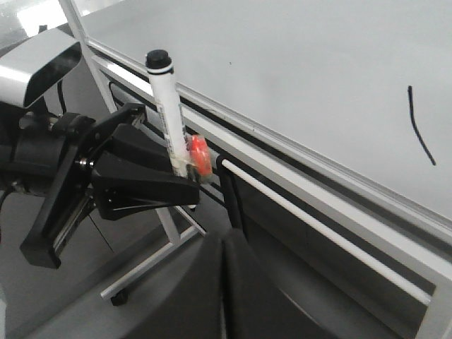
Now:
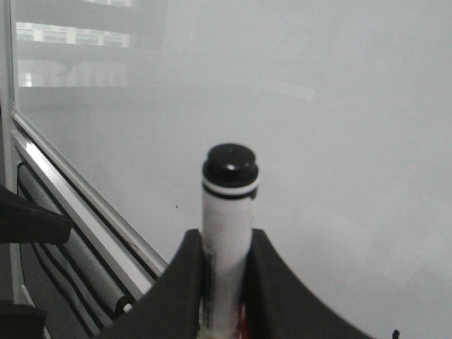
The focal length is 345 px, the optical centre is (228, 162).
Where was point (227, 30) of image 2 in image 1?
out of view
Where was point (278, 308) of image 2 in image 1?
on the gripper
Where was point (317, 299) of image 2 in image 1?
on the gripper
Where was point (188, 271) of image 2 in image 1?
on the gripper
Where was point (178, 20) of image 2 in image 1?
out of view
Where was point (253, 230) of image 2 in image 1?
on the gripper
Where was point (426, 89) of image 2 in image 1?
out of view
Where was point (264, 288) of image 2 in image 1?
on the gripper
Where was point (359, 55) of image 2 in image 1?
out of view
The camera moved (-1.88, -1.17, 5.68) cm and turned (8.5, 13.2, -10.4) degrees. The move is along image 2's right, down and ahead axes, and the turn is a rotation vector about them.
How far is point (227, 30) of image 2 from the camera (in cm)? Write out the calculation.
In image 1: out of view, so can't triangulate
Estimated depth ≈ 25.3 cm
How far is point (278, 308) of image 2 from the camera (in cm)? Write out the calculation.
In image 1: it moves with the camera, so can't triangulate
Estimated depth ≈ 7.1 cm
